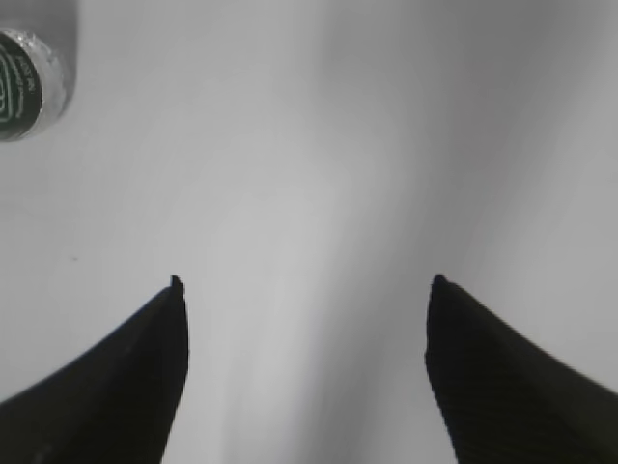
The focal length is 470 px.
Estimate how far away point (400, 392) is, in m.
0.310
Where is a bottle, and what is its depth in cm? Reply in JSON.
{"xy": [33, 70], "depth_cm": 23.6}
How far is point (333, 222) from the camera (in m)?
0.283
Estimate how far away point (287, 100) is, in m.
0.266
